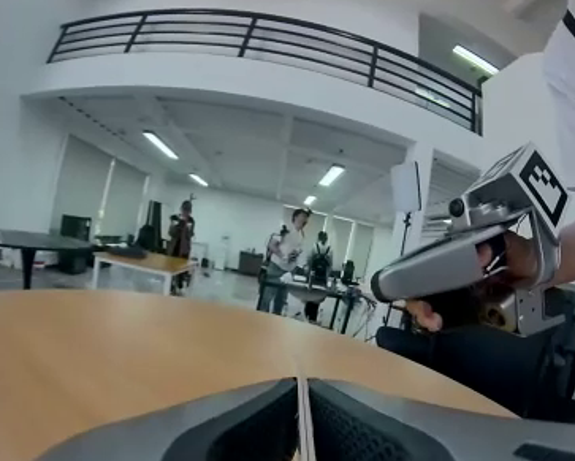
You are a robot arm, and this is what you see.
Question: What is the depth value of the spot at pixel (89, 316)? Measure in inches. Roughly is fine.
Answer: 13 in.

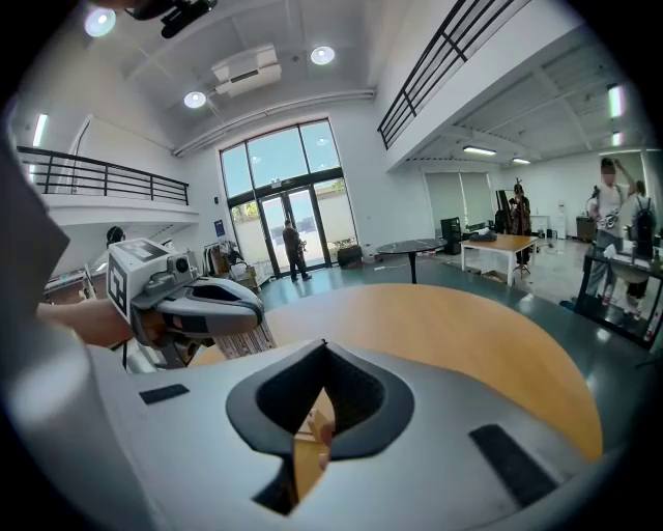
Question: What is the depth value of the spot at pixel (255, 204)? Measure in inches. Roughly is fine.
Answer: 155 in.

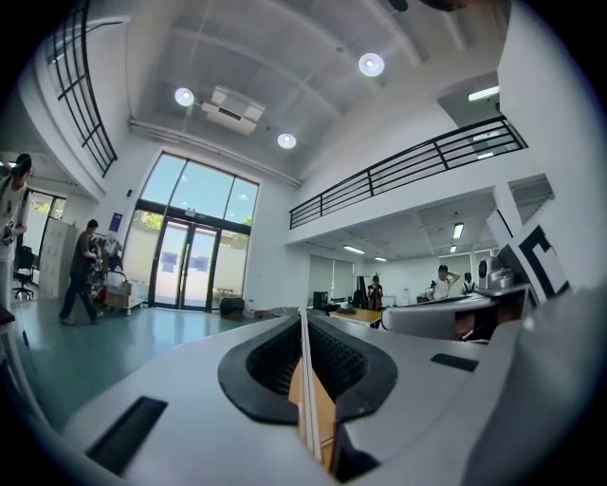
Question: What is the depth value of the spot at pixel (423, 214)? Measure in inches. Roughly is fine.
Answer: 93 in.

